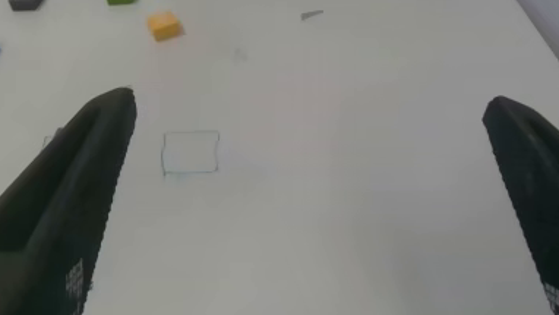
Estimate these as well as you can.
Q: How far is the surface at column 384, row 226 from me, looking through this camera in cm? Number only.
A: 35.4
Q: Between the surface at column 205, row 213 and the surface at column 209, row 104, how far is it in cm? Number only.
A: 12.2
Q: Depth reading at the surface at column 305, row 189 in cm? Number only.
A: 37.9
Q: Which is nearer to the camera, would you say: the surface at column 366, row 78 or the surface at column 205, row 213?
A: surface at column 205, row 213
